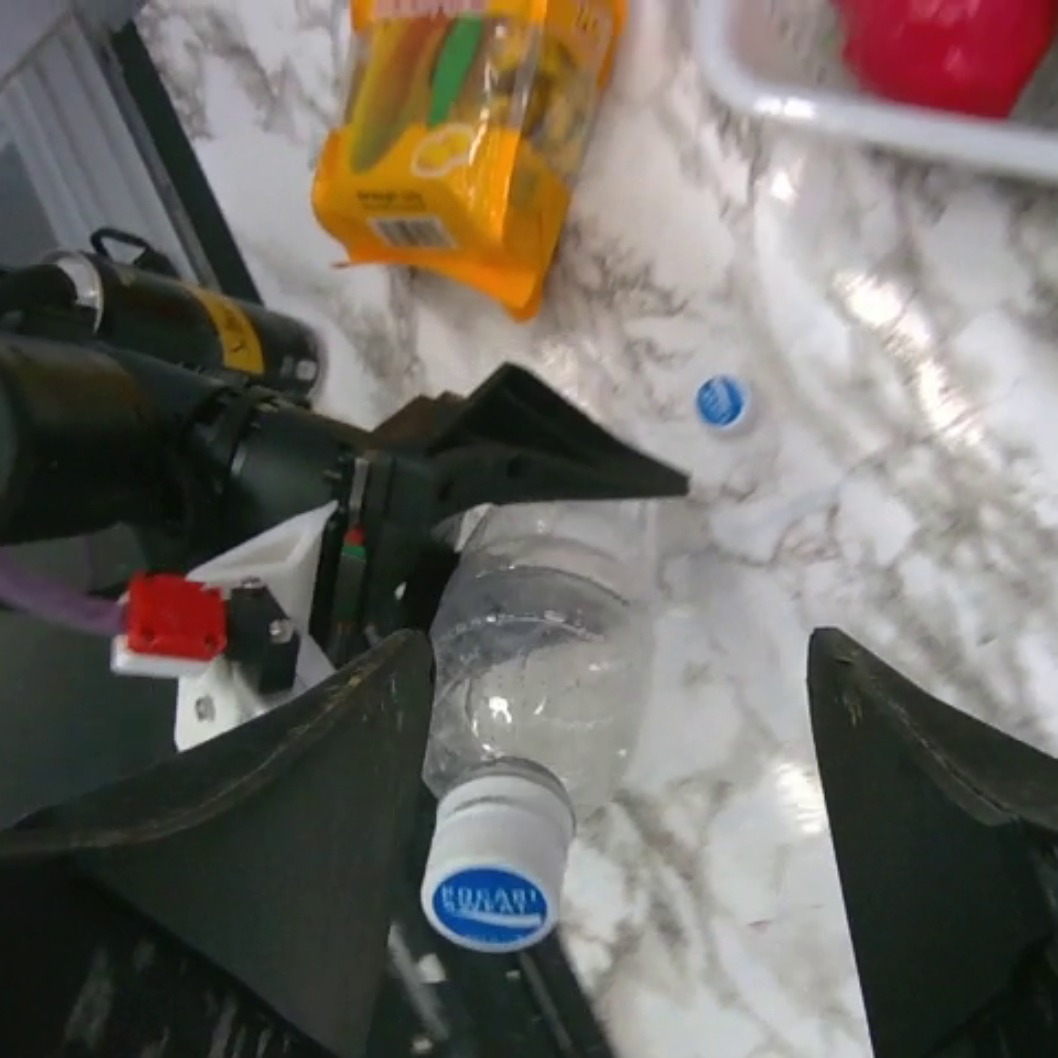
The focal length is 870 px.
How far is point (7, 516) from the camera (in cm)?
20.2
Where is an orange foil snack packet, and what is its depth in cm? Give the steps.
Pixel: (450, 166)
Opposite edges: (348, 96), (581, 162)
Size in the image = sqrt((581 - 348)^2 + (162 - 96)^2) = 242 px
Physical size: about 11.8 cm
Depth = focal length * physical size / size in the image = 870 * 11.8 / 242 = 42.4 cm
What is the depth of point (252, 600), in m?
0.203
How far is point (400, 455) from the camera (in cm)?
23.2
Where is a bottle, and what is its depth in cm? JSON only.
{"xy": [543, 629], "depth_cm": 22.4}
